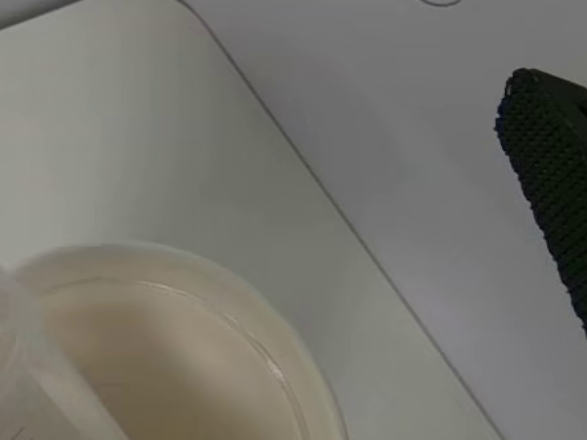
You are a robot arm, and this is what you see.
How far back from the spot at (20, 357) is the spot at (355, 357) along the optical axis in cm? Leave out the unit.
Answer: 10.6
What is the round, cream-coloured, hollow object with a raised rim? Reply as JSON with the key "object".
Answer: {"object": "cup or bowl"}
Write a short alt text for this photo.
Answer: Close-up of a pale container on a light surface
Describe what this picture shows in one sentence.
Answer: A close-up view of a pale round container and a translucent object at the lower left, over a light surface with a thin dark line across it, with a dark textured object at the right edge.
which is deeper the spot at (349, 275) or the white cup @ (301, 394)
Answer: spot at (349, 275)
